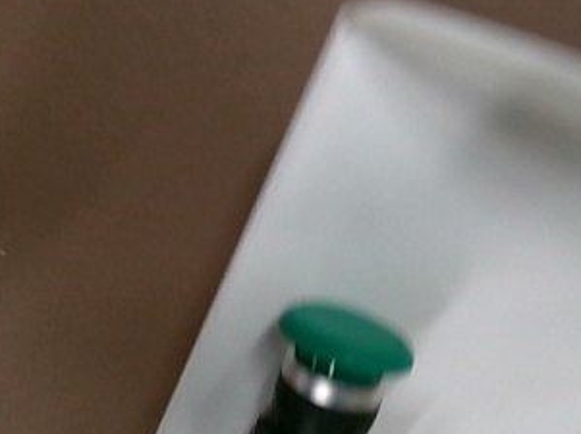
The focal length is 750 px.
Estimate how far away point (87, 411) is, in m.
0.29
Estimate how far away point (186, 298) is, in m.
0.29
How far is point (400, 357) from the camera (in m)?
0.25
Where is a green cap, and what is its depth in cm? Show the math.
Pixel: (342, 344)
Endpoints: (281, 321), (408, 368)
Apparent size = √((408 − 281)² + (368 − 321)²) = 135 px
True size ≈ 4.6 cm
Distance from the camera = focal length × true size ÷ apparent size = 750 × 4.6 ÷ 135 = 25.6 cm
